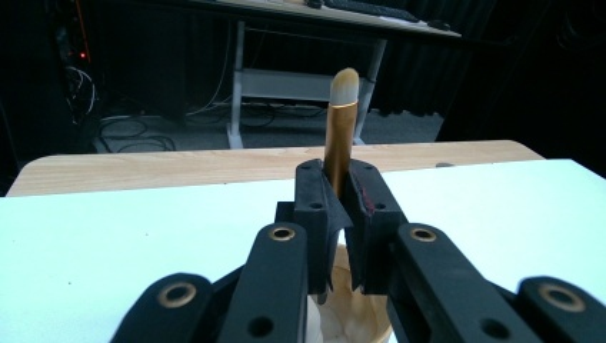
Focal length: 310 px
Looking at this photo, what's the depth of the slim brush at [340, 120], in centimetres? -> It's 9.5 centimetres away.
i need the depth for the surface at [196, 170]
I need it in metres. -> Its depth is about 0.369 metres.
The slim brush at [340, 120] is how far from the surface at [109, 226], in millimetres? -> Roughly 251 millimetres.
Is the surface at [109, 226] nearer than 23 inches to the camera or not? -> yes
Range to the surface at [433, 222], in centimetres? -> 34.2 centimetres from the camera.
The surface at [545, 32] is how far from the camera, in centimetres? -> About 121.6 centimetres.
